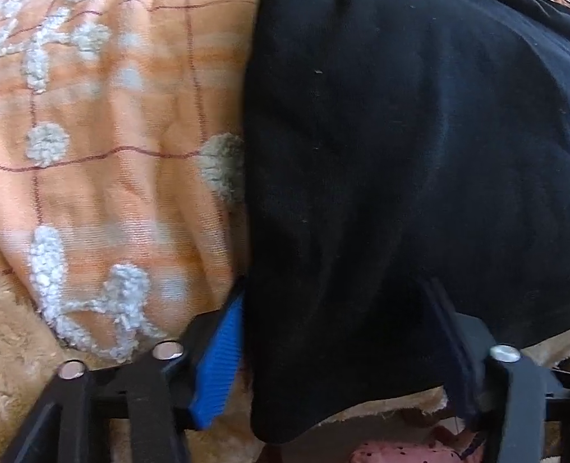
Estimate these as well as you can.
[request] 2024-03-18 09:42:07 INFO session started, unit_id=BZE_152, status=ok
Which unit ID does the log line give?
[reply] The unit ID in the log line is BZE_152.
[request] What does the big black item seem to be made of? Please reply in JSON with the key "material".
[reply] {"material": "fabric"}
[request] Is the black garment at pixel (447, 124) at less than 30 cm from the camera? Write 1 for yes and 0 for no.
[reply] 1
[request] What's the depth of pixel (112, 173) in this frame?
[reply] 10.7 cm.
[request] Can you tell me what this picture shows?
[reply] A piece of black cloth lies over an orange checked textile with fluffy pale tufts, with the dark fingers of a gripper reaching in from the bottom.
